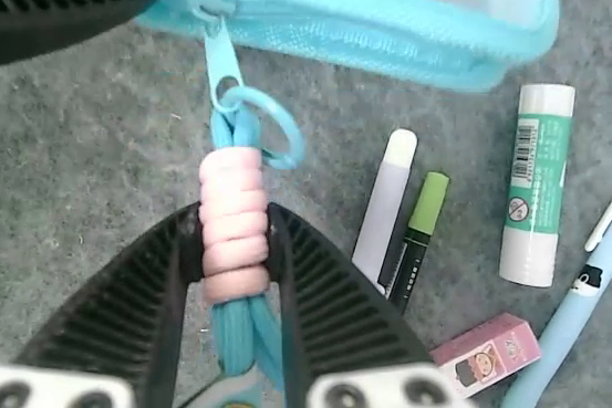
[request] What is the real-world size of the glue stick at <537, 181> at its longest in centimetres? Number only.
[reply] 8
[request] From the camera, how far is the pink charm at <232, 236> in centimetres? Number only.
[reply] 12
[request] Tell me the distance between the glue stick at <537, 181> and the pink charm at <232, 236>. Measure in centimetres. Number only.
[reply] 14
